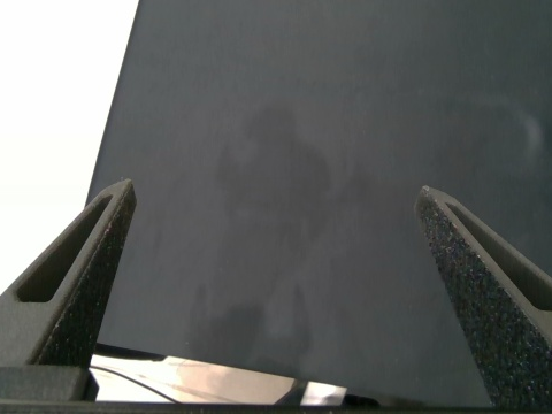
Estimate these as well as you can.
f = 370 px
A string stretched from the spot at pixel [358, 265] to the spot at pixel [117, 35] would measure 0.417 m.
The spot at pixel [240, 44] is at a depth of 0.472 m.
The spot at pixel [491, 81] appears at a camera distance of 0.474 m.
From where the picture was taken, the spot at pixel [93, 277] is about 0.085 m away.
From the look of it, the spot at pixel [358, 265] is 0.425 m from the camera.
Comparing how far the spot at pixel [537, 367] and the spot at pixel [117, 35] are from the camera, the nearer is the spot at pixel [537, 367].
The camera is separated from the spot at pixel [519, 188] by 0.449 m.
